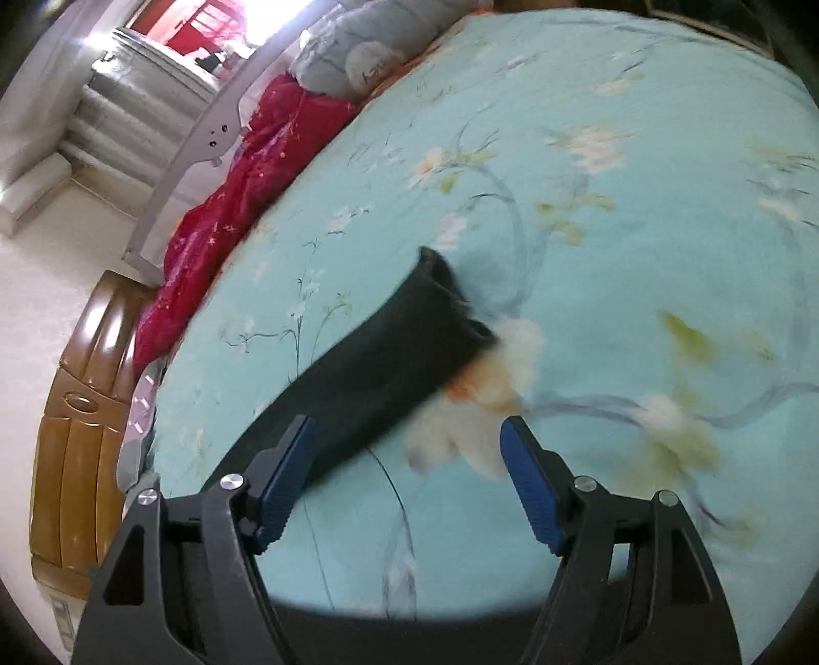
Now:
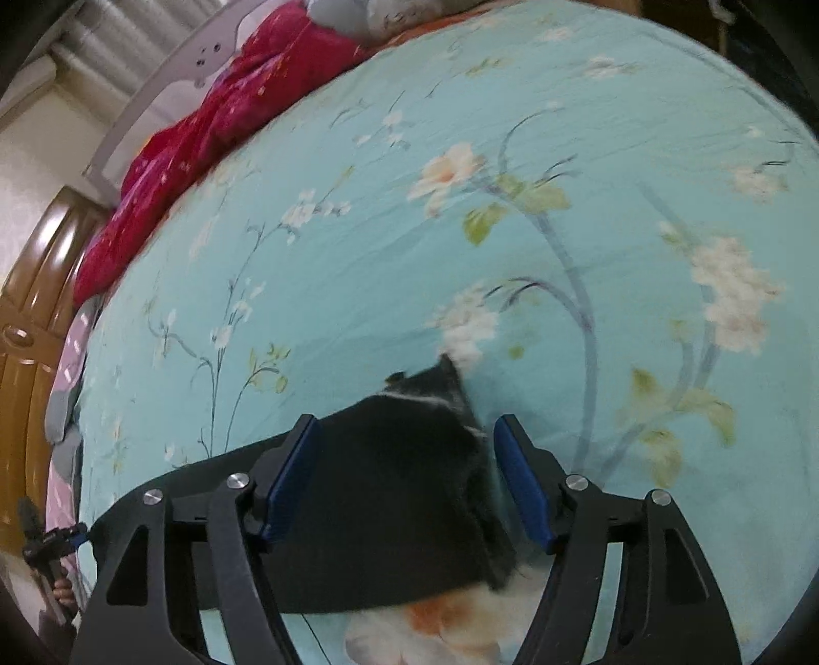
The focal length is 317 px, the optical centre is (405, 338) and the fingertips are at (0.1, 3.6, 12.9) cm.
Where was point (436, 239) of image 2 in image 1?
[428, 199]
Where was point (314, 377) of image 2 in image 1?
[372, 293]
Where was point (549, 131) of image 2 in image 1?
[484, 121]
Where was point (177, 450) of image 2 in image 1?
[266, 404]
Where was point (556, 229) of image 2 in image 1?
[489, 168]
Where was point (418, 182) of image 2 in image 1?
[413, 177]
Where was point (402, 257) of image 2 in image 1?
[410, 215]
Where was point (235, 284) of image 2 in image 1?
[302, 278]
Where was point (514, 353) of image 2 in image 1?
[476, 228]
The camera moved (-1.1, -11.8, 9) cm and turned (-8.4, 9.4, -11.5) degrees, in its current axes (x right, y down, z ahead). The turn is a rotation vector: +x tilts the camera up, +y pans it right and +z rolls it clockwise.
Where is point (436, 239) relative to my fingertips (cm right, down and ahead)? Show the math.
Match in image 1: (428, 199)
Lens distortion: too large to triangulate
Estimated depth ≈ 18.5 cm
Right of the camera ≈ 1.9 cm
Down from the camera ≈ -6.0 cm
From the fingertips = (right, down, depth) − fingertips = (1.9, -6.0, 18.5) − (0.1, 3.6, 12.9) = (1.8, -9.6, 5.6) cm
Between the fingers? no
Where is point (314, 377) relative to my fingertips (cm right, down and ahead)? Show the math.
Match in image 1: (372, 293)
Lens distortion: small
Corrected for the turn = (372, 293) rotated by (8.4, -9.4, 11.5) degrees = (331, 231)
Shift in y = 231 − 377 = -146 px
Pixels from centre = 231 − 338 = -107 px
Depth = (focal length × move down − pixels from centre × move ahead) / shift = (317 × (-11.8) − (-107) × 9) / (-146) = (-3740.6 − (-963)) / (-146) = -2777.6 / (-146) = 19.0 cm
Right of the camera ≈ -5.7 cm
Down from the camera ≈ 2.4 cm
From the fingertips = (right, down, depth) − fingertips = (-5.7, 2.4, 19.0) − (0.1, 3.6, 12.9) = (-5.8, -1.2, 6.1) cm
Between the fingers? no
